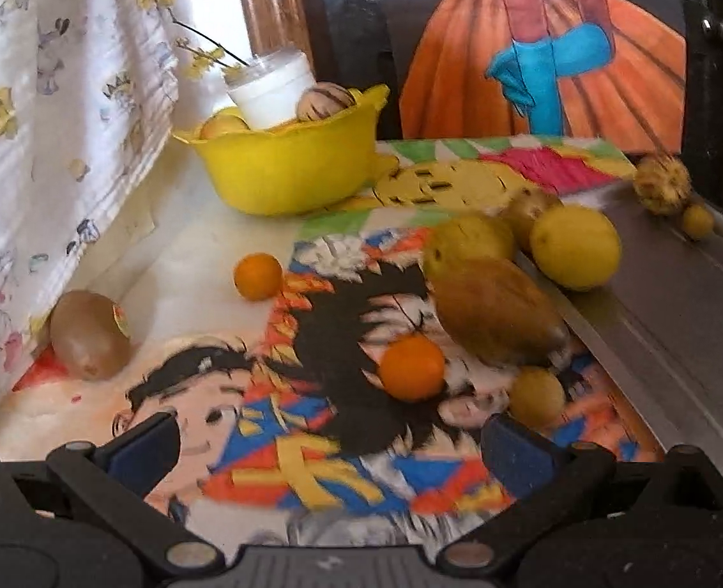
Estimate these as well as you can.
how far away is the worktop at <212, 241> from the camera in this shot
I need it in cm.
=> 43.2 centimetres
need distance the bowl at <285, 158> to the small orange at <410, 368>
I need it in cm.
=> 24.5 centimetres
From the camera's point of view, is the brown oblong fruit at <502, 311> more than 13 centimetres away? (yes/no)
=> Yes
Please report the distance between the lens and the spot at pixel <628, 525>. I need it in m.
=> 0.058 metres
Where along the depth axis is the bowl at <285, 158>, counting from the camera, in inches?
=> 15.5 inches
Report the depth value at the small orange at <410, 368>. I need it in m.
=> 0.224 metres
